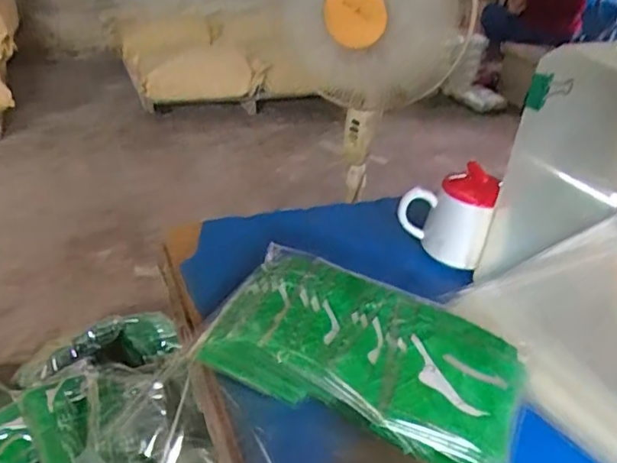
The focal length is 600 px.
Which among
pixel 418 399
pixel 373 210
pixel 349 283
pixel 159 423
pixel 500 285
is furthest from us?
pixel 159 423

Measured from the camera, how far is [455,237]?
67.4cm

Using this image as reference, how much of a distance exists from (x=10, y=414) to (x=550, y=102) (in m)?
1.210

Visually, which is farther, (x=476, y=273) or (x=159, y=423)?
(x=159, y=423)

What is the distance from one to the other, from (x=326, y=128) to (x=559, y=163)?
1772mm

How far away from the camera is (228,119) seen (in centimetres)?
238.1

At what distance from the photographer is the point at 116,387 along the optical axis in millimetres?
1276

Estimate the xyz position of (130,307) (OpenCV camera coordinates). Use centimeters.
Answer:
(-55.3, 23.6, 184.4)

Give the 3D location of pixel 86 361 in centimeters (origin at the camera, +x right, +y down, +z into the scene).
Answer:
(-51.6, 30.3, 138.1)

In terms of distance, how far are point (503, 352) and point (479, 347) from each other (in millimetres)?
25

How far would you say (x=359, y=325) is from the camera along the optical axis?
554mm

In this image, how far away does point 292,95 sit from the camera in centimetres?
241.7

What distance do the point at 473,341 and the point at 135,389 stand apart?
917 mm

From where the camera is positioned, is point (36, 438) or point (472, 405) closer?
point (472, 405)

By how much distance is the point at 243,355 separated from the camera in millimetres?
529

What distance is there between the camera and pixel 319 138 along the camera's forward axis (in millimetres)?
2365

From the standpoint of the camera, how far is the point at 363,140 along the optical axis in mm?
1329

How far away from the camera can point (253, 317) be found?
553 millimetres

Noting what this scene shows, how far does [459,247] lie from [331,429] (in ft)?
0.890

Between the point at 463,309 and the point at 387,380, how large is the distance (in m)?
0.176

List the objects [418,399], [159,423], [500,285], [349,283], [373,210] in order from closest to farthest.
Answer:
[418,399]
[349,283]
[500,285]
[373,210]
[159,423]

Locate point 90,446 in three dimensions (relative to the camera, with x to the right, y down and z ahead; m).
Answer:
(-0.437, 0.431, 1.190)

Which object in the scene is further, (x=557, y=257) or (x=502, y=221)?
(x=557, y=257)
